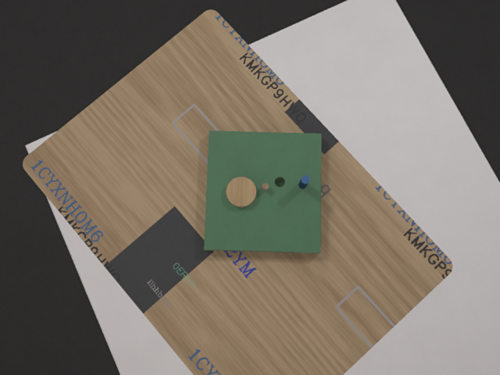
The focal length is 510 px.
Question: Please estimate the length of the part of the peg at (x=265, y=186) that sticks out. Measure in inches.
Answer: 0.5

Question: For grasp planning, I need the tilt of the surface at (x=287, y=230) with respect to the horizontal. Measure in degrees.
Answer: 0

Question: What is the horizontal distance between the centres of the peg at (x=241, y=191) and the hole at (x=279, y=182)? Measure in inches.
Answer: 2.0

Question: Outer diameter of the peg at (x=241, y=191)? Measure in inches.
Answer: 1.5

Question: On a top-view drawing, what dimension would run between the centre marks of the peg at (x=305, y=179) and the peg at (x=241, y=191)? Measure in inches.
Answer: 3.1

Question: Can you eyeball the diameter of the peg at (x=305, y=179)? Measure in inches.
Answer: 0.4

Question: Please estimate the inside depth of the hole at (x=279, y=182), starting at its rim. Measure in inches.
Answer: 0.4

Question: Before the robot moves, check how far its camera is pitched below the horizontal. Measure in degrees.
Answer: 80

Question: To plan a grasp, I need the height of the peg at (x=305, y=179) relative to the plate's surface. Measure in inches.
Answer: 1.5

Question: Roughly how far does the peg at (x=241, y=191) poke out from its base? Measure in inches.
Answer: 0.4

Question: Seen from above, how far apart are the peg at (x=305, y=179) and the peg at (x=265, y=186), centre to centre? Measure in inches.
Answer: 1.9

